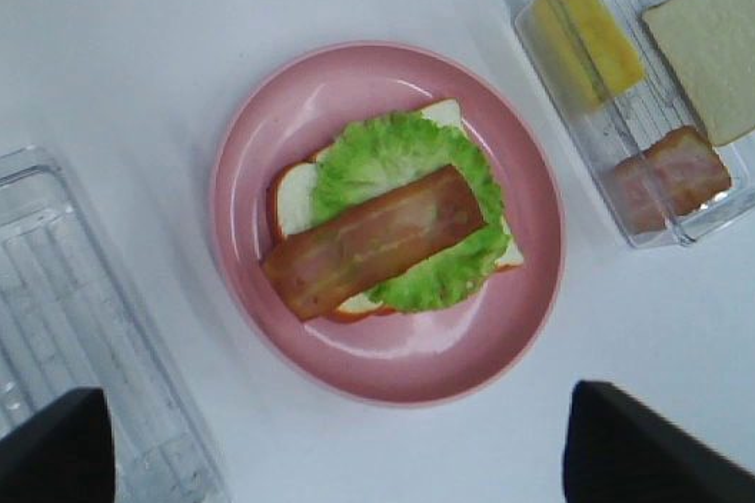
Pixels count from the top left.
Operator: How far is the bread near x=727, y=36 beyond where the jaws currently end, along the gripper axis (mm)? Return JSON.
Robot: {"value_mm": 368}
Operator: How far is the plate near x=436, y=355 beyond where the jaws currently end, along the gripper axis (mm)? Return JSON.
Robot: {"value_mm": 254}
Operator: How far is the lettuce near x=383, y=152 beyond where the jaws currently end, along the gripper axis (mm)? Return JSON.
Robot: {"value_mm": 287}
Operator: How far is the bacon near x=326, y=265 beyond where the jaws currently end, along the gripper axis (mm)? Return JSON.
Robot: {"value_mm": 236}
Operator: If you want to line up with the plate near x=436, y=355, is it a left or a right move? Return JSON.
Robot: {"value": "right"}
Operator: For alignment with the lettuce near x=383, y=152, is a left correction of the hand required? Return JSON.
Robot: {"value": false}
